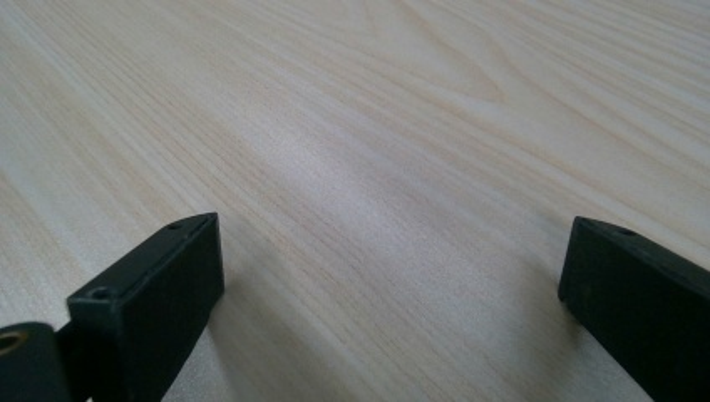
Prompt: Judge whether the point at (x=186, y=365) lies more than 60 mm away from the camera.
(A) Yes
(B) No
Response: A

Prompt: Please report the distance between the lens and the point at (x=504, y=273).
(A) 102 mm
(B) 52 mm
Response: A

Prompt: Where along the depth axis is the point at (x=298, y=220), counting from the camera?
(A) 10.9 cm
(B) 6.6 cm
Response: A

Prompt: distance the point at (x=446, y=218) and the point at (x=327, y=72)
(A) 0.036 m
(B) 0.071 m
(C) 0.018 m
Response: B

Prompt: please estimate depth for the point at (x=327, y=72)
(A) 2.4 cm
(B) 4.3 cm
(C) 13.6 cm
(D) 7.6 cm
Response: C

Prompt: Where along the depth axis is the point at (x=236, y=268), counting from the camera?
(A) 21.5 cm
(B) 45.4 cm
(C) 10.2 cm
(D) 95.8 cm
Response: C

